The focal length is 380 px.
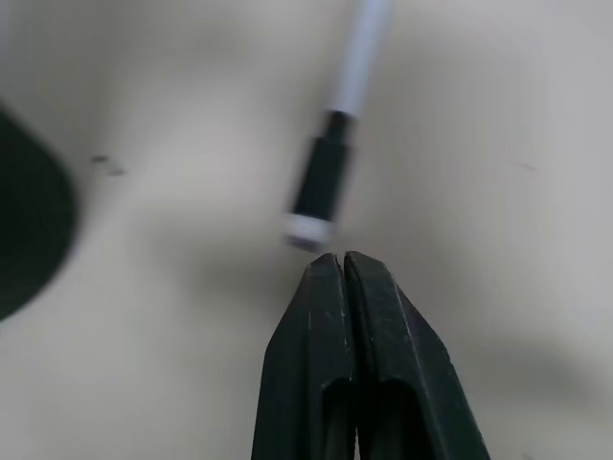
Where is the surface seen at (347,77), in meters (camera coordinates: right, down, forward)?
(0.012, -0.046, 0.112)

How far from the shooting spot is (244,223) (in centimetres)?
10.9

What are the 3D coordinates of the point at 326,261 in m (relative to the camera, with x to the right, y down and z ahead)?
(0.004, 0.007, 0.085)

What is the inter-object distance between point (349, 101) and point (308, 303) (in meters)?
0.067

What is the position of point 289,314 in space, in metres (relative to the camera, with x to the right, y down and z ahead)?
(-0.003, 0.015, 0.070)

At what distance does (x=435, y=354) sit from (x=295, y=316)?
0.025 m

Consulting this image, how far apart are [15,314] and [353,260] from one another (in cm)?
9.9

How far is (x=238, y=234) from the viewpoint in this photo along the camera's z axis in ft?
0.355

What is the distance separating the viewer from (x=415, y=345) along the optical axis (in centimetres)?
6.2

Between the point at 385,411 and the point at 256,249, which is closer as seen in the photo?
the point at 385,411

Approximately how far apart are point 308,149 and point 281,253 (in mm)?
31

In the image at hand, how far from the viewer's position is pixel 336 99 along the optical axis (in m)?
0.112

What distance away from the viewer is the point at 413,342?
6.3cm

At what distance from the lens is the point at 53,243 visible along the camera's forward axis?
0.108 metres

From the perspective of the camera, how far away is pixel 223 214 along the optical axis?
110 mm

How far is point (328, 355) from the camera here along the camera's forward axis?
61mm

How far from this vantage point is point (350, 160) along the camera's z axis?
0.110m

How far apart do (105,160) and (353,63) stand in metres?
0.081

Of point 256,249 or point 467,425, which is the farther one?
point 256,249

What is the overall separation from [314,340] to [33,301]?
0.306 ft
